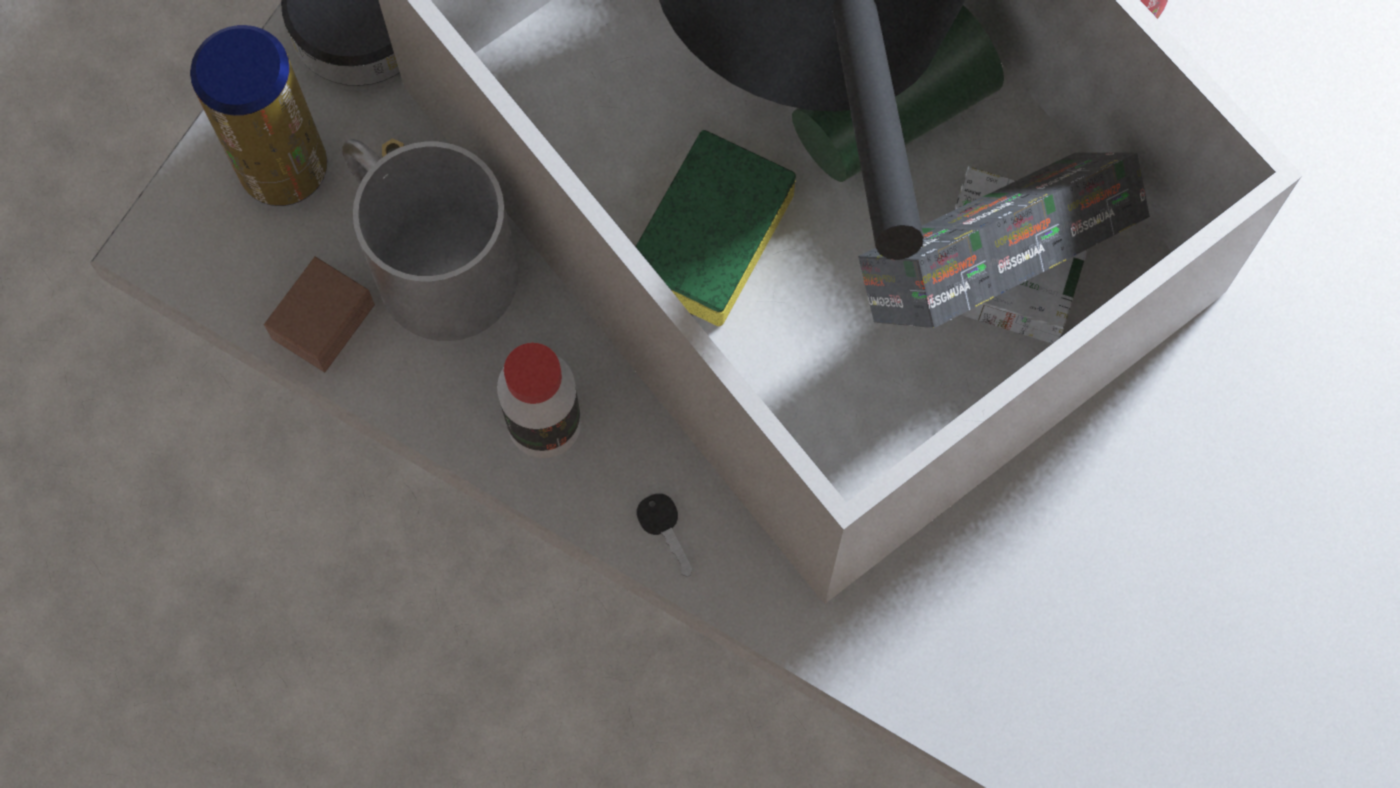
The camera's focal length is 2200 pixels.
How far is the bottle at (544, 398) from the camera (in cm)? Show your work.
Physical size ≈ 4.1 cm
Opposite edges: (502, 409), (576, 391)
Size in pixels = √((576 − 502)² + (409 − 391)²) = 76 px
Distance from the camera = focal length × physical size / size in pixels = 2200 × 4.1 / 76 = 118.7 cm
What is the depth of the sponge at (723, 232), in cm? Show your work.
Physical size ≈ 6.5 cm
Opposite edges: (662, 199), (761, 253)
Size in pixels = √((761 − 662)² + (253 − 199)²) = 113 px
Distance from the camera = focal length × physical size / size in pixels = 2200 × 6.5 / 113 = 126.5 cm
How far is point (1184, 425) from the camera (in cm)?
124.9
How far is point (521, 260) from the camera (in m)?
1.280
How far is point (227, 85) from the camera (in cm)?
116.7
